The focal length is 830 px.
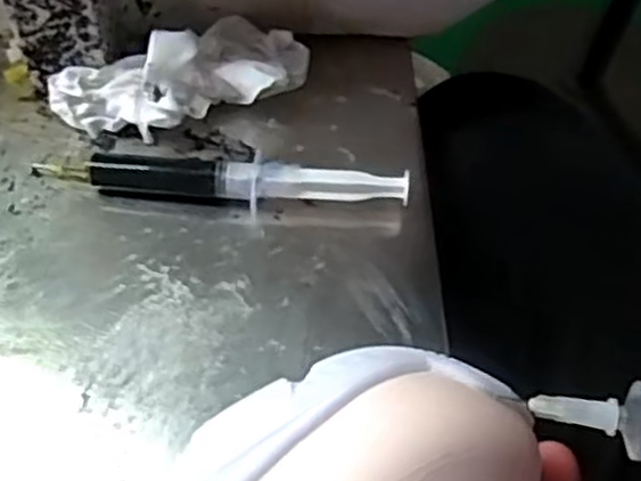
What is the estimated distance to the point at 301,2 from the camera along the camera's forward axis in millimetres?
420

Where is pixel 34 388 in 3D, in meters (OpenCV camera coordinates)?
(-0.116, 0.060, 0.335)

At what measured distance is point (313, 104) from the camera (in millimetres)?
416

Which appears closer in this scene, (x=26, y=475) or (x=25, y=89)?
(x=26, y=475)

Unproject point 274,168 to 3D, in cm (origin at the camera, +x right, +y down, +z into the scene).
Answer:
(-2.1, -3.3, 37.6)

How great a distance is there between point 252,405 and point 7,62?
30.4cm

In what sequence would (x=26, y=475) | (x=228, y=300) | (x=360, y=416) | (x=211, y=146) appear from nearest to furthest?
(x=360, y=416) < (x=26, y=475) < (x=228, y=300) < (x=211, y=146)

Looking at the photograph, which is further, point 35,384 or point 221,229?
point 221,229

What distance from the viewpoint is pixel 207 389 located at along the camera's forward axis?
0.333 metres

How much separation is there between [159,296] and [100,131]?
95mm

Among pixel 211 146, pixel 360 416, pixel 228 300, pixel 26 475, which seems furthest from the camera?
pixel 211 146

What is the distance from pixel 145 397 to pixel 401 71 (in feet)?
0.706

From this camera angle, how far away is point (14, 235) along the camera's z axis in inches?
14.50

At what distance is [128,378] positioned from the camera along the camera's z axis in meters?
0.335

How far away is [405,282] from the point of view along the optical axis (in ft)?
1.210

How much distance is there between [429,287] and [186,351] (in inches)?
4.37

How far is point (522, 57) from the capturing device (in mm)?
1281

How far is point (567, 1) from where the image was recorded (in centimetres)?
123.4

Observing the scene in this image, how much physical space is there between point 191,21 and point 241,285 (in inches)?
5.92

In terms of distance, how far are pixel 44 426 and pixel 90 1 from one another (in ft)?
0.600

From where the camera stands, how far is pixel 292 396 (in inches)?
7.06

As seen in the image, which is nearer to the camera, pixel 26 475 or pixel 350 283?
pixel 26 475

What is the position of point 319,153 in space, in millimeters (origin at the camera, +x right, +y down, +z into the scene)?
(-1, -42, 403)
